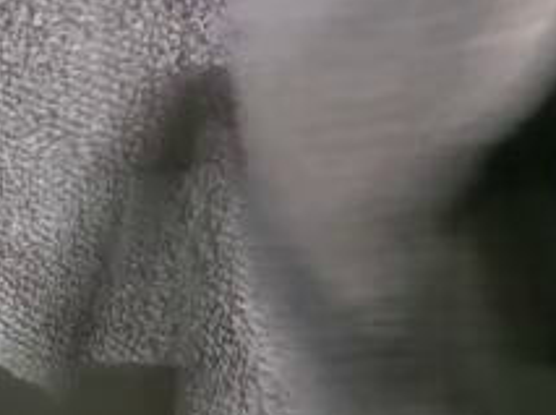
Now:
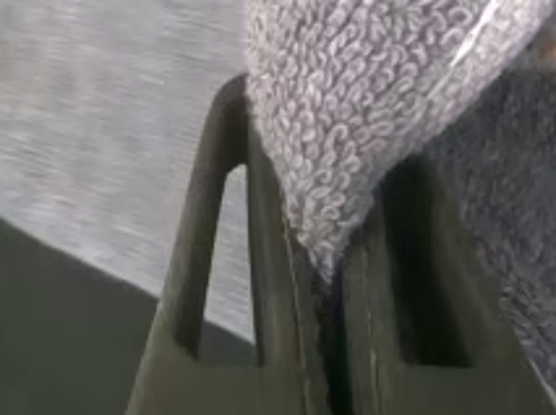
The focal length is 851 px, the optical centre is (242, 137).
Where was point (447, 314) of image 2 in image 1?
on the gripper
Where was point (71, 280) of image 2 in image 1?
out of view
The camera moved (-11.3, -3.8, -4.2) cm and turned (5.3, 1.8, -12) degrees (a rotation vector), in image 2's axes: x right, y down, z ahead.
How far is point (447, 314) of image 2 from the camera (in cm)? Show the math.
Same point in image 1: it moves with the camera, so can't triangulate
Depth ~ 9.8 cm
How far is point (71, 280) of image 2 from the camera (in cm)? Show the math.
Same point in image 1: out of view, so can't triangulate
Depth ~ 25.5 cm
